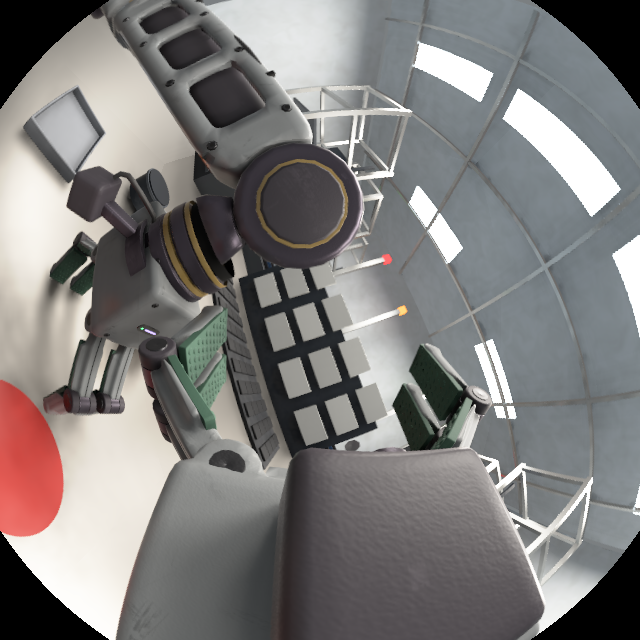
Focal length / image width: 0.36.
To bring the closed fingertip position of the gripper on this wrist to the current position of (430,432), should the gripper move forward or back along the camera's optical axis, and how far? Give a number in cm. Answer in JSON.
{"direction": "back", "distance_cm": 3.3}

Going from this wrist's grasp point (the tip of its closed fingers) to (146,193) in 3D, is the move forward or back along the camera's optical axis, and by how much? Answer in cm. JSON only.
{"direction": "forward", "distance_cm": 12.8}

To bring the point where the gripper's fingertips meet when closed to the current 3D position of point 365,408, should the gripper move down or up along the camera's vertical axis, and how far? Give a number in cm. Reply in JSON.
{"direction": "down", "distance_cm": 35.5}

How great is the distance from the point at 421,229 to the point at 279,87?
5.558 meters

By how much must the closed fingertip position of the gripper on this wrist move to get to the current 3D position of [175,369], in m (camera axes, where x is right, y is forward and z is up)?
(-0.048, -0.069, 0.010)

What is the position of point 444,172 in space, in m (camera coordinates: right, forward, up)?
(2.300, 3.220, 2.725)

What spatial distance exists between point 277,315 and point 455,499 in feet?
3.455

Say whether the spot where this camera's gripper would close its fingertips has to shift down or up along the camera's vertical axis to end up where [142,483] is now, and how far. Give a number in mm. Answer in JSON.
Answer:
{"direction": "down", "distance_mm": 145}

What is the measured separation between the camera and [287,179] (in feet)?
0.320

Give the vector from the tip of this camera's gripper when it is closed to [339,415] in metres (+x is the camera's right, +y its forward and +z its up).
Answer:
(0.083, 0.789, -0.380)

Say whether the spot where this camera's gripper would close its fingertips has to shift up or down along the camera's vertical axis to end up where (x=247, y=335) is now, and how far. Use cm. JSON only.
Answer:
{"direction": "down", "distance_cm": 4.0}

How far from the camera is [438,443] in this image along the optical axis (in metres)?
0.069

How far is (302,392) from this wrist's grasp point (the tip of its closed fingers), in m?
0.868

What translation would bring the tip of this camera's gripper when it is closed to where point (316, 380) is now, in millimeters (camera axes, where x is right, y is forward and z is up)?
(-15, 845, -236)

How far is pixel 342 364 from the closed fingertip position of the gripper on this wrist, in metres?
0.888

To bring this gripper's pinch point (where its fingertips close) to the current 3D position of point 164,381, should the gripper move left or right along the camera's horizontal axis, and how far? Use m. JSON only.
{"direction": "left", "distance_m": 0.052}

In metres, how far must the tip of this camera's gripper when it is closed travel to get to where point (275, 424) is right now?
0.843

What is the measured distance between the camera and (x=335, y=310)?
105.9 cm

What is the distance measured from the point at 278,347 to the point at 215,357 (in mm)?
899

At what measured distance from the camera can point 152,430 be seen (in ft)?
0.681
